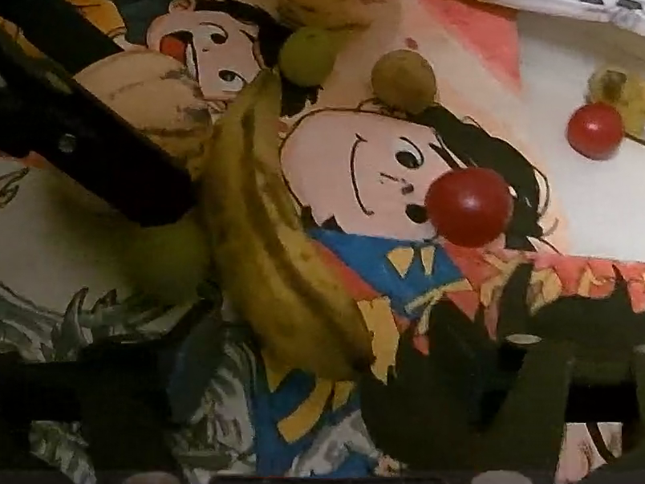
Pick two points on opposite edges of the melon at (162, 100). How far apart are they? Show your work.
Physical size: about 3.5 cm
Edge pixels: (108, 57), (204, 133)
Size in the image = sqrt((204 - 108)^2 + (133 - 57)^2) = 122 px
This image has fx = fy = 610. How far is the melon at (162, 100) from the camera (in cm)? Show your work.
Depth = focal length * physical size / size in the image = 610 * 3.5 / 122 = 17.5 cm
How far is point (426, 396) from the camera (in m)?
0.18
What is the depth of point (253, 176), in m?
0.17
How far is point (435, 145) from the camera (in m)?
0.26
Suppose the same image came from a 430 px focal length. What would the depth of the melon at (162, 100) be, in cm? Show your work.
Depth = focal length * physical size / size in the image = 430 * 3.5 / 122 = 12.3 cm
